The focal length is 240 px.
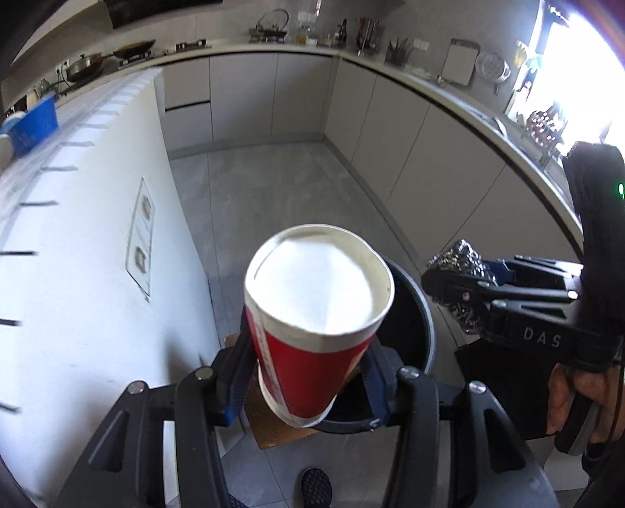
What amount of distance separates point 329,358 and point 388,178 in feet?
4.235

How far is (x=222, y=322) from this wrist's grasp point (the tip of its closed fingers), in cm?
85.5

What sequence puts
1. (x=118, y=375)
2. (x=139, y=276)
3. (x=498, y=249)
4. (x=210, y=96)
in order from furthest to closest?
(x=210, y=96) > (x=498, y=249) > (x=139, y=276) > (x=118, y=375)

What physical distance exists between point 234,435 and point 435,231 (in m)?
1.102

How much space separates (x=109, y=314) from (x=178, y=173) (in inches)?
59.97

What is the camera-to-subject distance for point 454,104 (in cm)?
61.5

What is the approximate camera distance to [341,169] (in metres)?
1.577

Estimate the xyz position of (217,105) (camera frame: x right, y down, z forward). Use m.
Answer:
(-0.569, -1.052, 1.217)

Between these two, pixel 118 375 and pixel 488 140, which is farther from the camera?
pixel 488 140

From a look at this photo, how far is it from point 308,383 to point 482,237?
3.076 ft

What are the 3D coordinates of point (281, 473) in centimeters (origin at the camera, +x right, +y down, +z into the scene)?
(-8.6, 73.3, 61.6)

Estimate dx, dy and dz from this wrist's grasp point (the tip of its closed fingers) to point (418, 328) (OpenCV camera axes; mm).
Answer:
(151, 45, 154)

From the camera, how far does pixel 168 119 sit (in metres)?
1.149

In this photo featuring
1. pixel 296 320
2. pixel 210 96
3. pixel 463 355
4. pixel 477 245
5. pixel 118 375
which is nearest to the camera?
pixel 296 320

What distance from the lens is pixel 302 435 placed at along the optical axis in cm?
37.8

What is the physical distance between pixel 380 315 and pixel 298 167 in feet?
5.257

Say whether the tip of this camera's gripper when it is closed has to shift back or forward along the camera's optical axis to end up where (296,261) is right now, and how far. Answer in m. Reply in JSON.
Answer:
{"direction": "back", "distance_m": 0.046}

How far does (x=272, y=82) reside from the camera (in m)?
1.200

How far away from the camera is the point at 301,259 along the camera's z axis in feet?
0.279

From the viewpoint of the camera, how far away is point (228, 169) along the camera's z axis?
141.8 cm

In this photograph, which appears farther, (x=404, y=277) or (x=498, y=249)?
(x=498, y=249)

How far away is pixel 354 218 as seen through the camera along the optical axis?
4.322ft

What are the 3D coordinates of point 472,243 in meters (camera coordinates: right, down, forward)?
(0.662, -0.097, 0.775)

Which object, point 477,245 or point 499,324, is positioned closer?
point 499,324

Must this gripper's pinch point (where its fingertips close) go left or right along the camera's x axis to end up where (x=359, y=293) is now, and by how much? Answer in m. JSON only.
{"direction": "right", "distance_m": 0.018}

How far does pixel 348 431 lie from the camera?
19.2 cm

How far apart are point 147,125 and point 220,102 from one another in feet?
4.053
